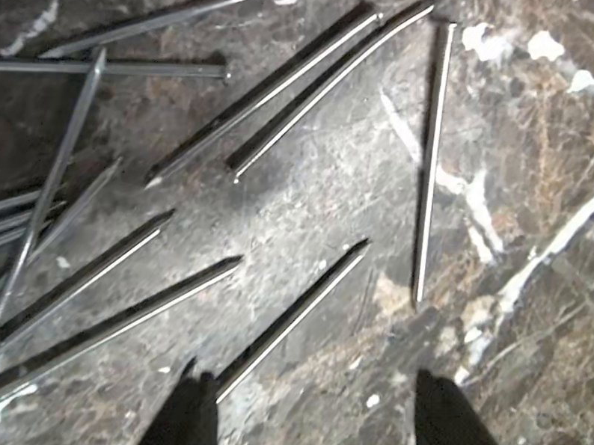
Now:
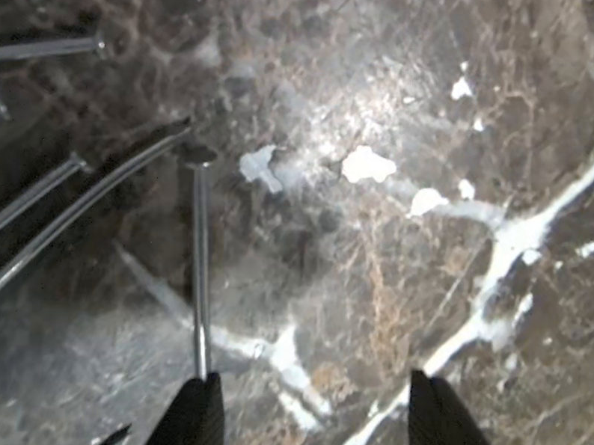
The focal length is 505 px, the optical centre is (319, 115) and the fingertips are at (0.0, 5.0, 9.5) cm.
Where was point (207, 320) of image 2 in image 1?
[434, 158]
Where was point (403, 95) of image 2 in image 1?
out of view
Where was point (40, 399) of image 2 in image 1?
[316, 204]
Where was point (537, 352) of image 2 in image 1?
out of view
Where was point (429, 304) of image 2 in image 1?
[578, 167]
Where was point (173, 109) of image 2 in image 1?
out of view
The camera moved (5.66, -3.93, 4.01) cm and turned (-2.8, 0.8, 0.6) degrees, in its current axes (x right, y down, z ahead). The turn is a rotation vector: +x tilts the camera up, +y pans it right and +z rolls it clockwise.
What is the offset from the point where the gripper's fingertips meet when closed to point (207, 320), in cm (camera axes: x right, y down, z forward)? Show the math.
Same point in image 1: (434, 158)
Lens distortion: small
With the camera's turn undone = (434, 158) rotated by (2.8, -0.8, -0.6) degrees = (427, 132)
Disparity in x = 427 - 207 = 220 px
Pixels from centre = 427 - 319 = 108 px
Depth = (focal length * move right - pixels from centre * move ahead) / disparity = (505 * 5.66 - 108 * 4.01) / 220 = (2858.3 - 433.08) / 220 = 2425.22 / 220 = 11.0 cm
Right of the camera ≈ -2.4 cm
Down from the camera ≈ 4.2 cm
From the fingertips = (right, down, depth) - fingertips = (-2.4, 4.2, 11.0) - (0.0, 5.0, 9.5) = (-2.4, -0.8, 1.5) cm
Is that point where the fingertips would close? no
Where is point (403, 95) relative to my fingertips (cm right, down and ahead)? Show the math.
Same point in image 1: out of view, so can't triangulate
Estimated depth ≈ 11.4 cm
Right of the camera = (x - centre x) * depth / focal length = (403 - 319) * 11.4 / 505 = 1.9 cm
Down from the camera = (y - centre y) * depth / focal length = (95 - 115) * 11.4 / 505 = -0.5 cm
From the fingertips = (right, down, depth) - fingertips = (1.9, -0.5, 11.4) - (0.0, 5.0, 9.5) = (1.9, -5.5, 1.9) cm
Is that point where the fingertips would close? no
